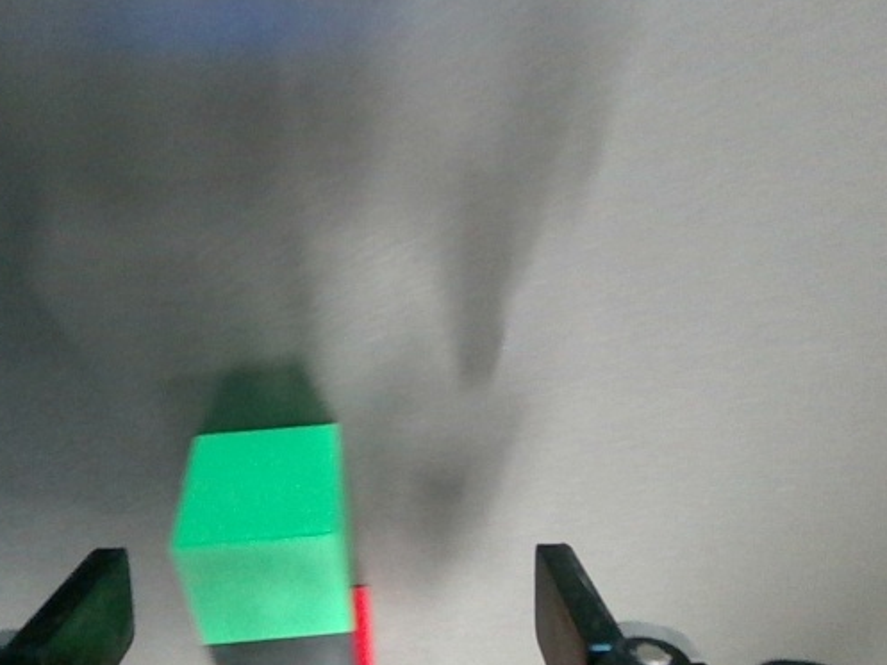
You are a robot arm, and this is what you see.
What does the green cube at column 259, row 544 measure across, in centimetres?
Maybe 3.5 centimetres.

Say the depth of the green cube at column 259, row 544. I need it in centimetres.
About 13.9 centimetres.

